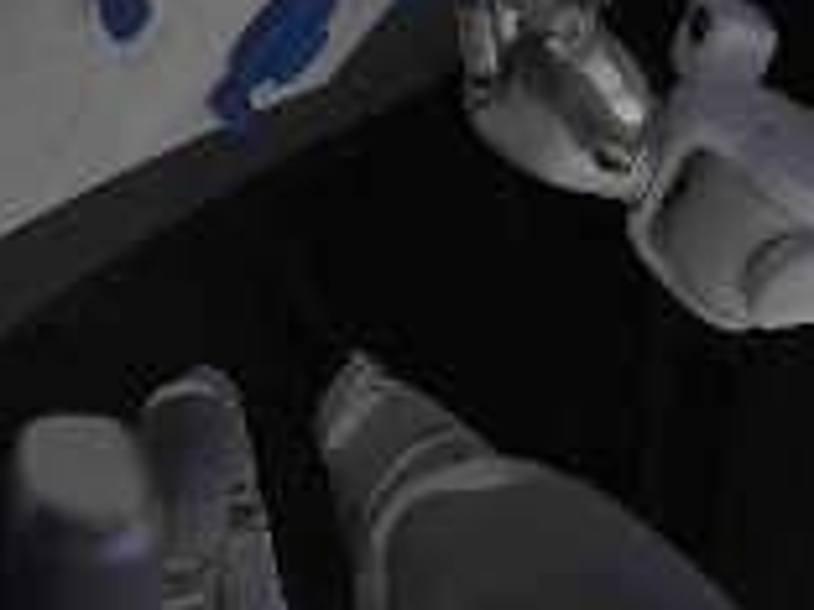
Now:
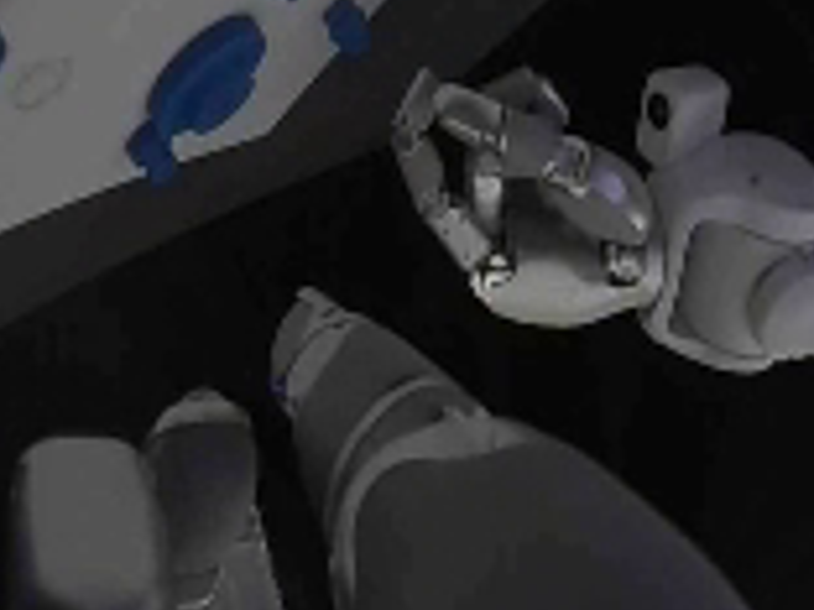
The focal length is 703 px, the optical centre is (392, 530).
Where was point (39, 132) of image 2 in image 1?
[137, 88]
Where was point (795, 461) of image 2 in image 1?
out of view
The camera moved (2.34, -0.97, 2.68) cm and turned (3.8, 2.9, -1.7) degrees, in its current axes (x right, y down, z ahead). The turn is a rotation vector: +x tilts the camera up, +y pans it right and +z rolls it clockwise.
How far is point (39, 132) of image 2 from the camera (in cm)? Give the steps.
Match in image 1: (137, 88)
Lens distortion: too large to triangulate
Estimated depth: about 24.5 cm
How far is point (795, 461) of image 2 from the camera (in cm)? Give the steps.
Match in image 1: out of view, so can't triangulate
Estimated depth: about 114.5 cm
